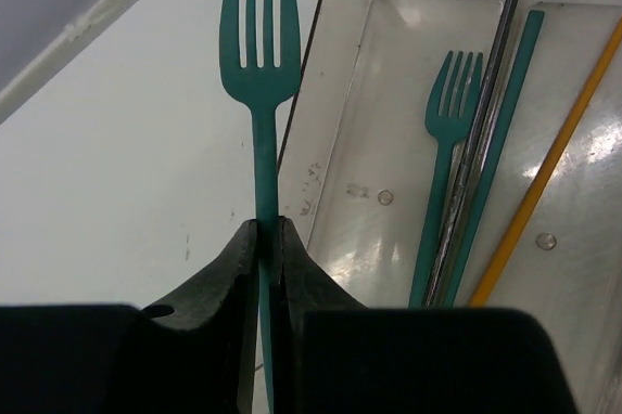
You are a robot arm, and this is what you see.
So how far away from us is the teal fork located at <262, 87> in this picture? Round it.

5 in

